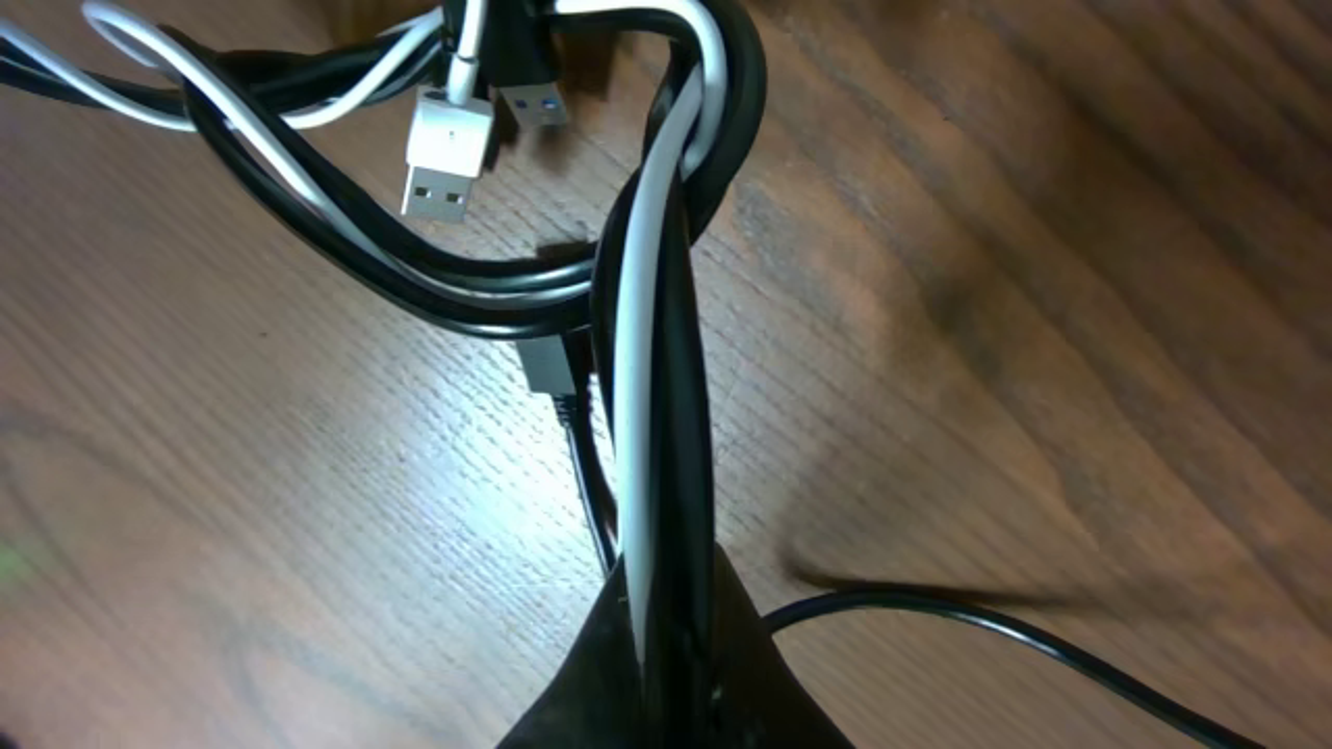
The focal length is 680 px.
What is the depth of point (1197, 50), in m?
0.116
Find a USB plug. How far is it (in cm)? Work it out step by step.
Pixel: (450, 125)
Edges: (432, 216), (456, 104)
Span in the image = sqrt((456 - 432)**2 + (216 - 104)**2) = 115 px
Physical span ~ 2.2 cm
Depth = focal length * physical span / span in the image = 680 * 2.2 / 115 = 13.0 cm
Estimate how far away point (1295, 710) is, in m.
0.143
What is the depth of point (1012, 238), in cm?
13.3
